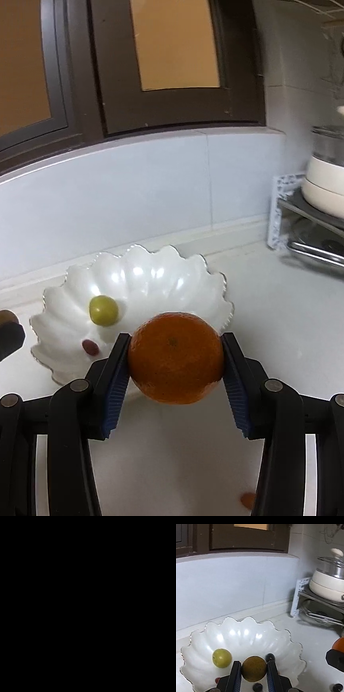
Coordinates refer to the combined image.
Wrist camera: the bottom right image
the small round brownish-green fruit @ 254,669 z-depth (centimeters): 10.9
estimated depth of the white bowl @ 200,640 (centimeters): 35.5
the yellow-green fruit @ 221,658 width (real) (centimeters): 4.8
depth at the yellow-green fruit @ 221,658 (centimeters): 31.8
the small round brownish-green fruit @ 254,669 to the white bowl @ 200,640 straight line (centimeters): 28.4
